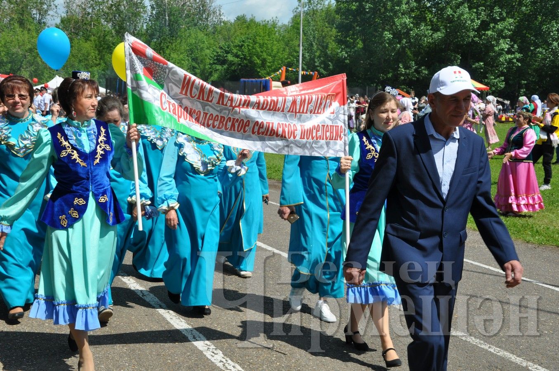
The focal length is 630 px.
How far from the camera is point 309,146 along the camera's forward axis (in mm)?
4848

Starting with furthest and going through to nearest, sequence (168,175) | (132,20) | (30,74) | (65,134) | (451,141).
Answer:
(132,20)
(30,74)
(168,175)
(65,134)
(451,141)

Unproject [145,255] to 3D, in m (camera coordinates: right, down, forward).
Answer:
(-1.41, 0.73, 6.57)

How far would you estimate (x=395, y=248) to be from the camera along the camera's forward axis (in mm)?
3268

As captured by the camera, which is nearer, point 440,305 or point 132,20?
point 440,305

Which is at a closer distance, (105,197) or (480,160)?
(480,160)

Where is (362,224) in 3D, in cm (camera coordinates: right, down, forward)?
(44, 20, 332)

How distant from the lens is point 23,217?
5586mm

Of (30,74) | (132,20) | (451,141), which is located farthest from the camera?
(132,20)

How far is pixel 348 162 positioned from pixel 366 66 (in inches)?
1944

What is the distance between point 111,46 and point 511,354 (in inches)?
2236

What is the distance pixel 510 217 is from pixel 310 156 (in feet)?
21.8

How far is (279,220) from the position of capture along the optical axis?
1027cm

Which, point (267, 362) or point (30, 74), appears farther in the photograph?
point (30, 74)

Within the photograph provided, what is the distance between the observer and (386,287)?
4441 millimetres

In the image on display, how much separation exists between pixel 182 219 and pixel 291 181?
102cm

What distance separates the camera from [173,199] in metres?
5.17

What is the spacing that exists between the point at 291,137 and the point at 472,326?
2.22m

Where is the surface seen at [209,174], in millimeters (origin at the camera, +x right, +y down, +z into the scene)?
(-615, -96, 5527)

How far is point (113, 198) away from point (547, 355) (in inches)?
132

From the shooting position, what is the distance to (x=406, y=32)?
162 ft

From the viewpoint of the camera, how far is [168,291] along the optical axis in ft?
19.1

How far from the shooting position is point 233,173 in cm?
645
